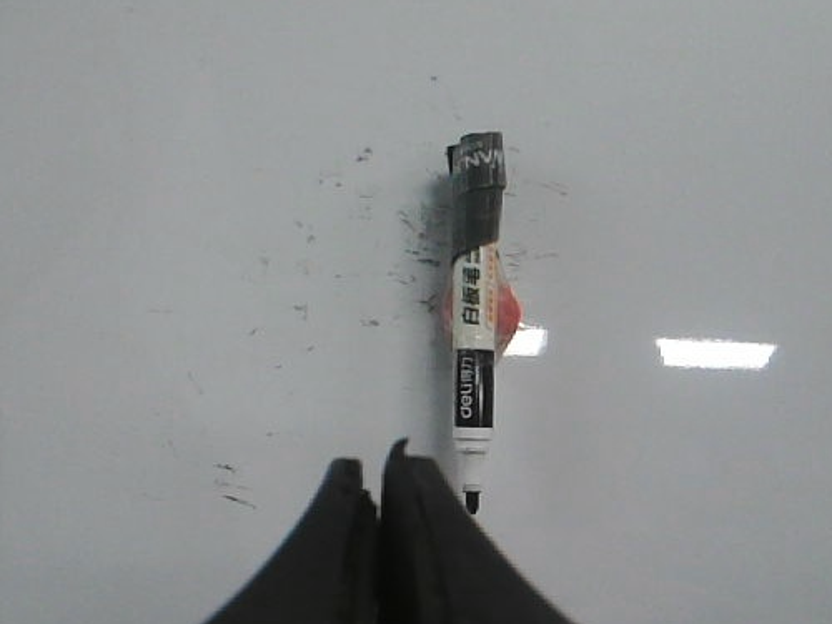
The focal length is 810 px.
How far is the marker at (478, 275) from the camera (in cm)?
30.7
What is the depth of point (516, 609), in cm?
7.6
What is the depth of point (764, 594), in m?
0.31
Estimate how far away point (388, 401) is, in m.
0.32
